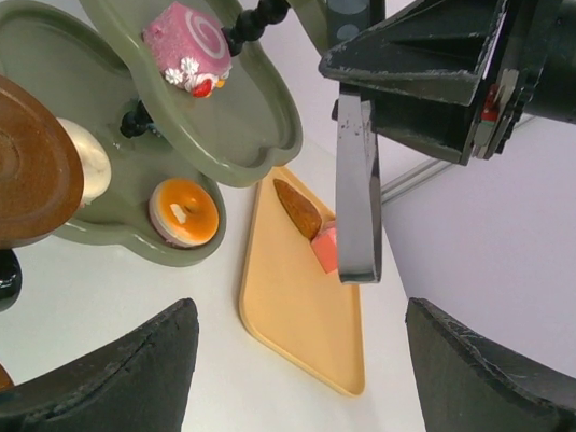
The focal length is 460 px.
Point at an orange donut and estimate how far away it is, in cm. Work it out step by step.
Location: (182, 205)
Opposite edges: (157, 186), (210, 239)
Size in the image = sqrt((210 - 157)**2 + (239 - 186)**2) = 75 px
Actual size ~ 7.0 cm
Depth = focal length * actual size / size in the image = 460 * 7.0 / 75 = 42.9 cm
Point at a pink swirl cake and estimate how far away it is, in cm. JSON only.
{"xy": [182, 37], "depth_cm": 31.0}
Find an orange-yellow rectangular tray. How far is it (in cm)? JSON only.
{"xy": [299, 309], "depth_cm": 57.7}
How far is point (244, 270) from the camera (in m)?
0.517
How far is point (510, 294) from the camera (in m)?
0.826
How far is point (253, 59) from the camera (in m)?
0.456
